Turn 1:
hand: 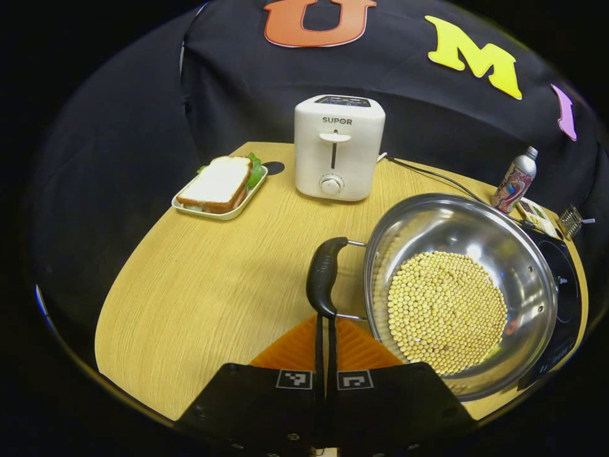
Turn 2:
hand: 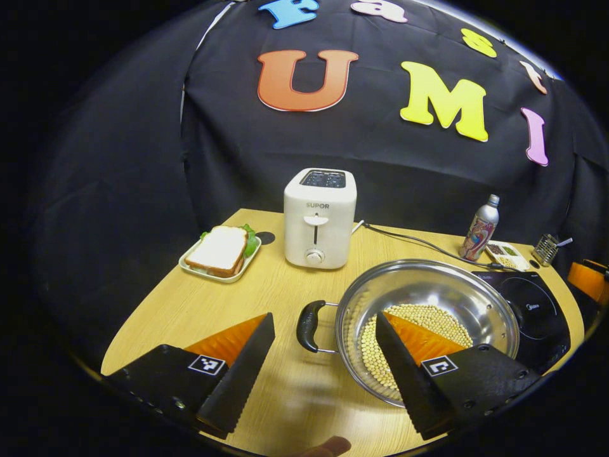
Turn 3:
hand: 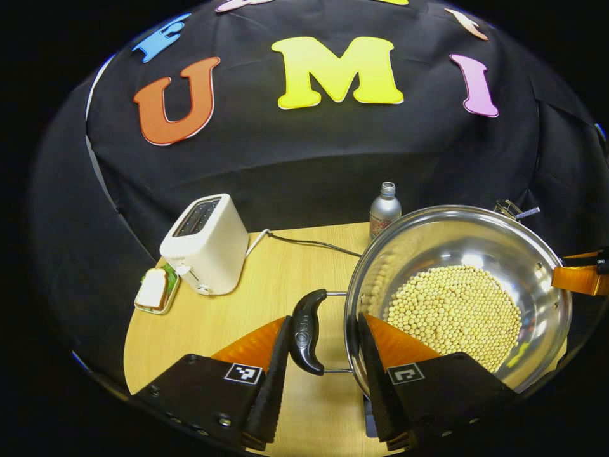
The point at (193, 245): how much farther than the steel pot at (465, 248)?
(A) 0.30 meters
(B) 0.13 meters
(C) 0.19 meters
B
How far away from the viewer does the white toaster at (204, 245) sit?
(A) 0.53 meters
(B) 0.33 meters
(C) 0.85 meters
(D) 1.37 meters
B
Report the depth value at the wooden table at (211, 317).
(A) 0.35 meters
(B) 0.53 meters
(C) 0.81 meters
A
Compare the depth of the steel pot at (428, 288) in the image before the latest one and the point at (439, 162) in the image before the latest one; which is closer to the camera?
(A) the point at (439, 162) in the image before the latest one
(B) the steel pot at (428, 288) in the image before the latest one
B
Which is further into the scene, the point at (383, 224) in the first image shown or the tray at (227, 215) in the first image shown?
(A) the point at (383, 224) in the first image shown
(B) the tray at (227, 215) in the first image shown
B
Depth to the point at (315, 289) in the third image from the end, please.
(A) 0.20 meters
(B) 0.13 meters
B
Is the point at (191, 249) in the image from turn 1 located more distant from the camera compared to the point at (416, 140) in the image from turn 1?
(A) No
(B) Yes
A
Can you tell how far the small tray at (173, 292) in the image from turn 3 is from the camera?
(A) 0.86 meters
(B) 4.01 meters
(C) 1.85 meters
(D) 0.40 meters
D
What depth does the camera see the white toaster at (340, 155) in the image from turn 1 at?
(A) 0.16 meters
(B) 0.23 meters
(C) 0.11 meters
B
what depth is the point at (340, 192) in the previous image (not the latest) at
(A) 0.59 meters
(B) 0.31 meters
B
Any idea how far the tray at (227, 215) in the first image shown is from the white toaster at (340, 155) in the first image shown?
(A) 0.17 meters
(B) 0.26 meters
A
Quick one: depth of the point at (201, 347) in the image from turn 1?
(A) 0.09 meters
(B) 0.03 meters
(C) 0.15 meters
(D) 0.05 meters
C
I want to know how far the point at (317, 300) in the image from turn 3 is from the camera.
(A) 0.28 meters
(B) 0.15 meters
B
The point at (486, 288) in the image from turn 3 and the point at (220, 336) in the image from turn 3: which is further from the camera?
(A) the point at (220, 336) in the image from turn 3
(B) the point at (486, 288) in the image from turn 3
A
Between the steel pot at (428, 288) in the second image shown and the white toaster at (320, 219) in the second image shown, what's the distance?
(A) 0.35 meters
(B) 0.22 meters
B
